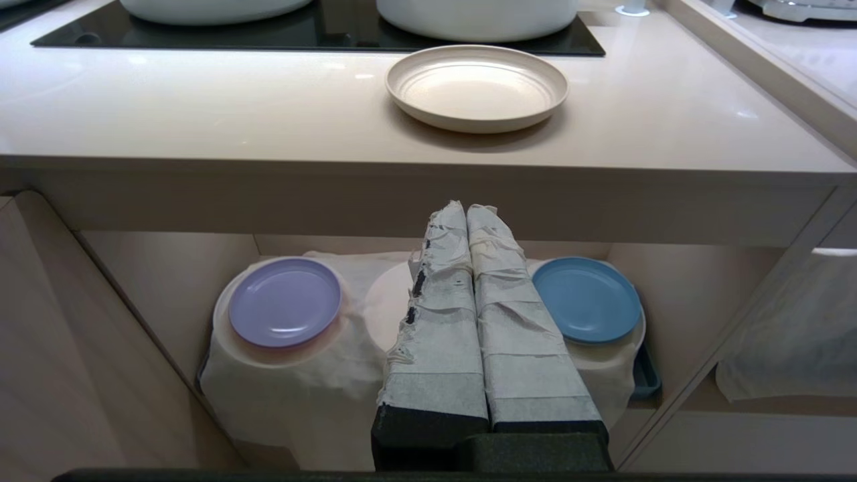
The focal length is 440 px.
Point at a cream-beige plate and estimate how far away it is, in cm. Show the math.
Location: (476, 86)
Edges: (387, 89), (568, 89)
Apparent size = 568 - 387 = 181 px
Real size ≈ 19.7 cm
Depth = focal length * real size / apparent size = 440 * 19.7 / 181 = 47.9 cm
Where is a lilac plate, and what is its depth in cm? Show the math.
Location: (284, 302)
Edges: (228, 308), (342, 297)
Apparent size = sqrt((342 - 228)^2 + (308 - 297)^2) = 115 px
Real size ≈ 20.3 cm
Depth = focal length * real size / apparent size = 440 * 20.3 / 115 = 77.7 cm
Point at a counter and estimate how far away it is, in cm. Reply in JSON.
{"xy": [201, 113], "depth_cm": 47.2}
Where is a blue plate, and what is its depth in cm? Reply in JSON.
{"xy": [586, 298], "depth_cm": 82.2}
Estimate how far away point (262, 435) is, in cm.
83.0
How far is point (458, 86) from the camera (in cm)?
52.5
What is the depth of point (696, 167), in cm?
40.3
